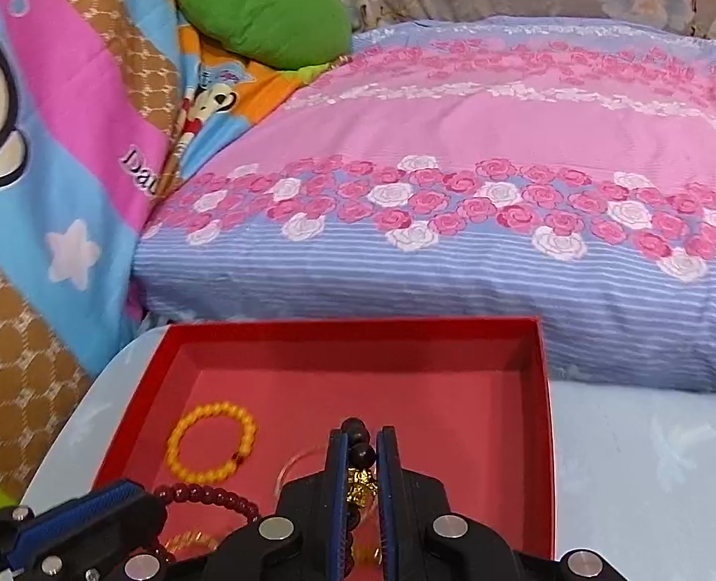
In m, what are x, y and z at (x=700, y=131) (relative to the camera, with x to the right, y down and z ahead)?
(0.400, -0.203, 0.369)

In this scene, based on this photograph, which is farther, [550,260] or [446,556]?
[550,260]

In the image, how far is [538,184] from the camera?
33.4cm

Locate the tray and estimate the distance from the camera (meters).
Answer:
[541, 427], 0.185 meters

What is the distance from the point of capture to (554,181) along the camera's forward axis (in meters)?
0.333

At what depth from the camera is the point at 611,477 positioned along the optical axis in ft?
0.611

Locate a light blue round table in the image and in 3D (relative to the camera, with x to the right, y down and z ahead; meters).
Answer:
(712, 497), at (0.193, 0.105, 0.155)

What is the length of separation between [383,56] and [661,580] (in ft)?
2.668

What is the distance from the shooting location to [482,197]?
13.12 inches

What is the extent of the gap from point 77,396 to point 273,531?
0.352 metres

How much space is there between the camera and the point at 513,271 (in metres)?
0.267

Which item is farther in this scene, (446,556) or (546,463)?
(546,463)

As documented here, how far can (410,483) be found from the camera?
9.2cm

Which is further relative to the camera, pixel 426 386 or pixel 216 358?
pixel 216 358

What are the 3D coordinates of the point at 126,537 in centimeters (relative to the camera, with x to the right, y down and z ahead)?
(-7.4, 7.6, 10.7)

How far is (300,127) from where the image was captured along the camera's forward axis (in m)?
0.518

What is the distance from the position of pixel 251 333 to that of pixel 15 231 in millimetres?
232

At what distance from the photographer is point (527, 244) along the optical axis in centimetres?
28.4

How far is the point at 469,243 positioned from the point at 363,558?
8.36 inches
